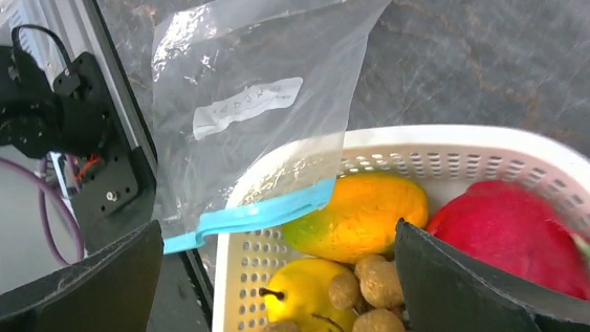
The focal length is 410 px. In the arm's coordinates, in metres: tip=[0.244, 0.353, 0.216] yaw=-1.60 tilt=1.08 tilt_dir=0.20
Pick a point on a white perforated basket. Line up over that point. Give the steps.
White perforated basket: pixel (446, 158)
Spot straight below the gripper: (360, 237)
Error right in the image: about 0.057 m
Error up in the image: about 0.048 m
Image right, in the arm's axes = (cos(yaw), sin(yaw)) = (cos(-1.60), sin(-1.60)) = (-0.029, -1.000)
Image up, in the arm's axes = (-sin(yaw), cos(yaw)) = (1.000, -0.029)
Move = error right * image right + error up * image up = 0.057 * (-0.029, -1.000) + 0.048 * (1.000, -0.029) = (0.046, -0.058) m
Goal = tip + move = (0.244, 0.353) + (0.046, -0.058) = (0.290, 0.295) m
Distance to move = sqrt(0.046^2 + (-0.058)^2) = 0.074 m
Lined up to begin with (within 0.02 m)? 0.074 >= 0.02, so no
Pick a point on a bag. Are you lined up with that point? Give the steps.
Bag: pixel (256, 67)
Spot straight below the gripper: (360, 237)
Error right in the image: about -0.110 m
Error up in the image: about 0.165 m
Image right, in the arm's axes = (cos(yaw), sin(yaw)) = (cos(-1.60), sin(-1.60)) = (-0.029, -1.000)
Image up, in the arm's axes = (-sin(yaw), cos(yaw)) = (1.000, -0.029)
Move = error right * image right + error up * image up = -0.110 * (-0.029, -1.000) + 0.165 * (1.000, -0.029) = (0.168, 0.105) m
Goal = tip + move = (0.244, 0.353) + (0.168, 0.105) = (0.412, 0.458) m
Distance to move = sqrt(0.168^2 + 0.105^2) = 0.198 m
Lined up (within 0.02 m)? 0.198 >= 0.02, so no
